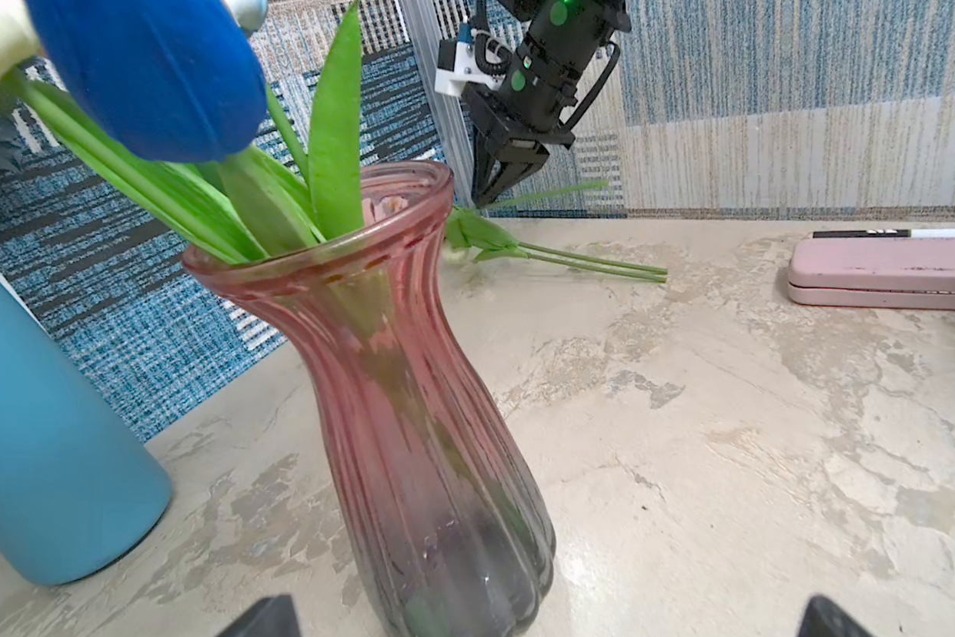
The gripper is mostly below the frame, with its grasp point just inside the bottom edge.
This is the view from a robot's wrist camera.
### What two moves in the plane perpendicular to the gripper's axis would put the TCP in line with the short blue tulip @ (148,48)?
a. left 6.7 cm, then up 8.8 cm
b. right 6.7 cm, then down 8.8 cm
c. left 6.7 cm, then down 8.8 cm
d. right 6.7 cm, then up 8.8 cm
a.

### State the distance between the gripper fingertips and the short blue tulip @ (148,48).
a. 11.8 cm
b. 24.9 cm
a.

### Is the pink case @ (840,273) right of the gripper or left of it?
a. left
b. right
b.

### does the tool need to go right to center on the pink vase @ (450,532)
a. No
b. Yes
a.

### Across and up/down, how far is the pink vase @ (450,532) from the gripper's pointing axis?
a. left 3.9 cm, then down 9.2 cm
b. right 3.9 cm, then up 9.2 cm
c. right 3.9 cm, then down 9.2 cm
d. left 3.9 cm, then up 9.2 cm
a.

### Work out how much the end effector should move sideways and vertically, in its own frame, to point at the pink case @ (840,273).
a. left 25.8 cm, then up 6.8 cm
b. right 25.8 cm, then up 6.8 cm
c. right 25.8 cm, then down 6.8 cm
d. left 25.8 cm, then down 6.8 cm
c.

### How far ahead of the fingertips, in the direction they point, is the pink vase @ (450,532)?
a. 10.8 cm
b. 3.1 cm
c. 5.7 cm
a.

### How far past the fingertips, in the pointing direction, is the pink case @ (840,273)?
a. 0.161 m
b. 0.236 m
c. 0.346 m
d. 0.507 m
c.

